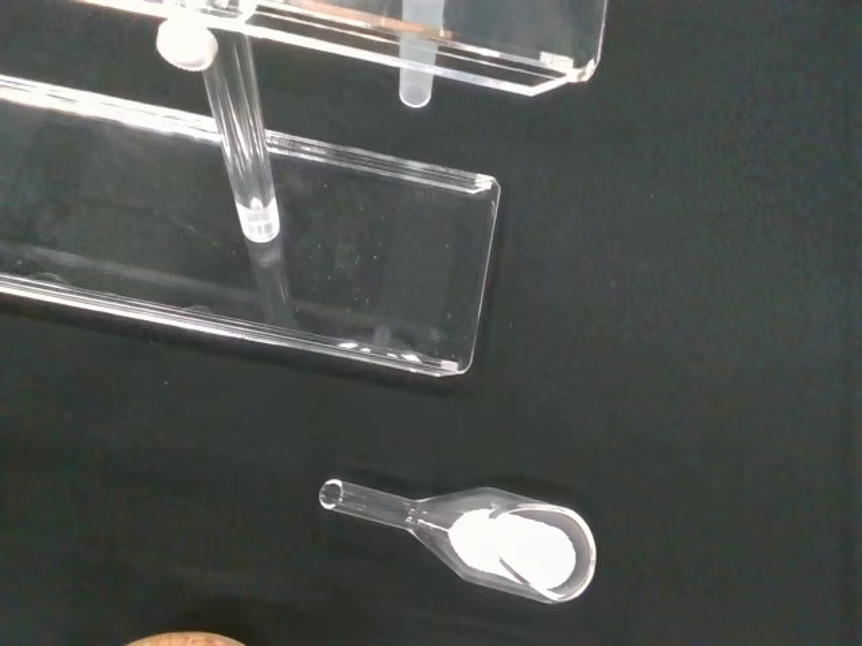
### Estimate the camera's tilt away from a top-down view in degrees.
Approximately 22°.

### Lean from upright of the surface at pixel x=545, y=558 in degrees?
Approximately 81°.

